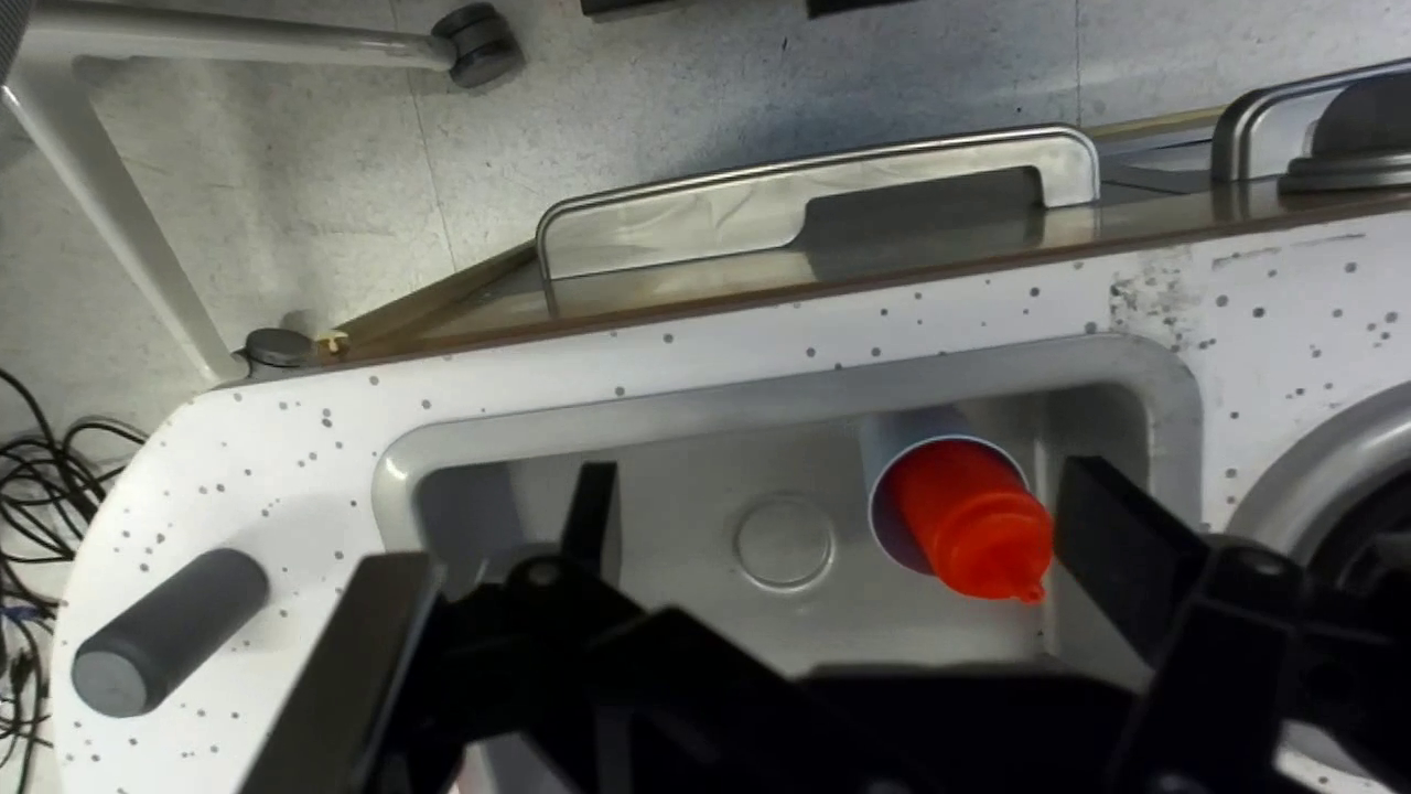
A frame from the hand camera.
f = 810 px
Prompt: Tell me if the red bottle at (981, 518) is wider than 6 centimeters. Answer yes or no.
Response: No.

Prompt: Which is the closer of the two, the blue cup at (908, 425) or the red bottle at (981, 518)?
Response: The closer one is the red bottle.

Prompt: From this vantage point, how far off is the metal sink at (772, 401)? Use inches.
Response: 9.4 inches.

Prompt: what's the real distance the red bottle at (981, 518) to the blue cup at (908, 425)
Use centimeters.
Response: Close to 4.6 centimeters.

